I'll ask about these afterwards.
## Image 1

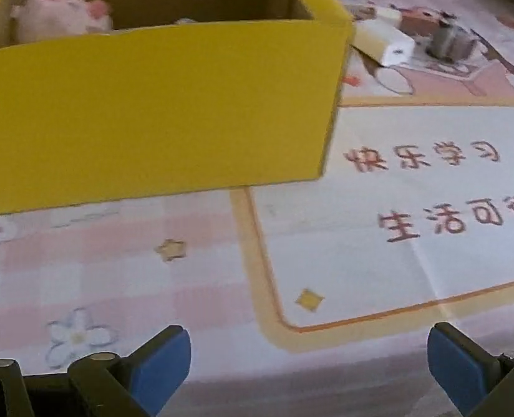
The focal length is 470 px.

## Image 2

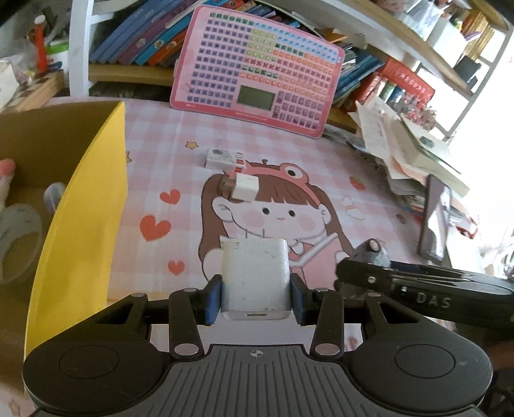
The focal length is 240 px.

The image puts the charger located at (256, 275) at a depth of 14cm.
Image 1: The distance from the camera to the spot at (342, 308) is 25cm.
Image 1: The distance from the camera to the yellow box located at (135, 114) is 25cm.
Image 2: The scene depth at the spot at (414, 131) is 42cm.
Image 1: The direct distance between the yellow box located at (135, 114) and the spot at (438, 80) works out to 32cm.
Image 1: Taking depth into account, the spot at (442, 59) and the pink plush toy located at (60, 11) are 39cm apart.
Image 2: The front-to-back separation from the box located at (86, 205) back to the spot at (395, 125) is 32cm.
